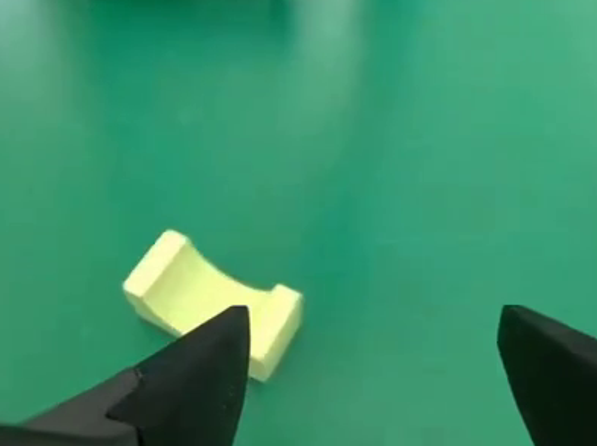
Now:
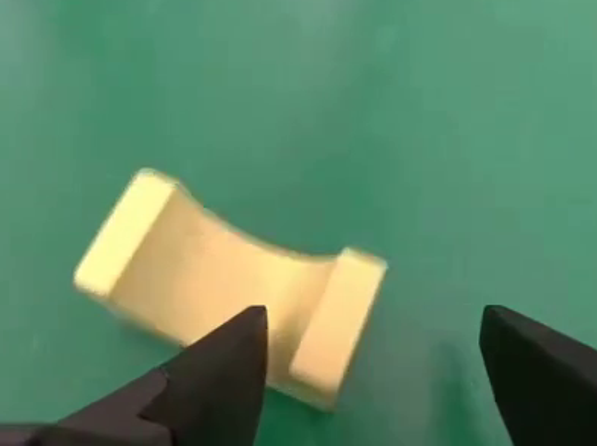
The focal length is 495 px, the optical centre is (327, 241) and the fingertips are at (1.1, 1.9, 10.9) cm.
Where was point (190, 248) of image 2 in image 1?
[191, 277]
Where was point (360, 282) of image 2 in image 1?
[282, 306]
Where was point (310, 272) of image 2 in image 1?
[259, 298]
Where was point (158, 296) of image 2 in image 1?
[168, 302]
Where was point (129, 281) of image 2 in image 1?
[154, 292]
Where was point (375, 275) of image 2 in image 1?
[290, 302]
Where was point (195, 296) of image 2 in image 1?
[189, 305]
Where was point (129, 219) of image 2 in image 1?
[157, 256]
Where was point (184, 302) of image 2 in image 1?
[182, 308]
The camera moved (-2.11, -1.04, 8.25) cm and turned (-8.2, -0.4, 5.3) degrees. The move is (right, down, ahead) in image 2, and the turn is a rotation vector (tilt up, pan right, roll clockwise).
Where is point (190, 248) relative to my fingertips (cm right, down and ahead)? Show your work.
Match in image 1: (191, 277)
Lens distortion: small
With the camera's turn undone = (191, 277) rotated by (8.2, 0.4, -5.3) degrees = (196, 218)
Shift in y = 218 - 248 = -30 px
Pixels from centre = 218 - 241 = -23 px
Depth = (focal length * move down - pixels from centre * move ahead) / shift = (495 * (-1.04) - (-23) * 8.25) / (-30) = (-514.8 - (-189.75)) / (-30) = -325.05 / (-30) = 10.8 cm
Right of the camera = (x - centre x) * depth / focal length = (190 - 327) * 10.8 / 495 = -3.0 cm
Down from the camera = (y - centre y) * depth / focal length = (248 - 241) * 10.8 / 495 = 0.2 cm
From the fingertips = (right, down, depth) - fingertips = (-3.0, 0.2, 10.8) - (1.1, 1.9, 10.9) = (-4.1, -1.7, -0.1) cm
Is that point where the fingertips would close? maybe
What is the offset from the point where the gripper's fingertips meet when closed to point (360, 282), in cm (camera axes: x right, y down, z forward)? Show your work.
Match in image 1: (282, 306)
Lens distortion: small
With the camera's turn undone = (282, 306) rotated by (8.2, 0.4, -5.3) degrees = (289, 239)
Shift in x = 289 - 360 = -71 px
Pixels from centre = 289 - 327 = -38 px
Depth = (focal length * move right - pixels from centre * move ahead) / shift = (495 * (-2.11) - (-38) * 8.25) / (-71) = (-1044.45 - (-313.5)) / (-71) = -730.95 / (-71) = 10.3 cm
Right of the camera = (x - centre x) * depth / focal length = (360 - 327) * 10.3 / 495 = 0.7 cm
Down from the camera = (y - centre y) * depth / focal length = (282 - 241) * 10.3 / 495 = 0.9 cm
From the fingertips = (right, down, depth) - fingertips = (0.7, 0.9, 10.3) - (1.1, 1.9, 10.9) = (-0.4, -1.0, -0.6) cm
Is that point where the fingertips would close? maybe
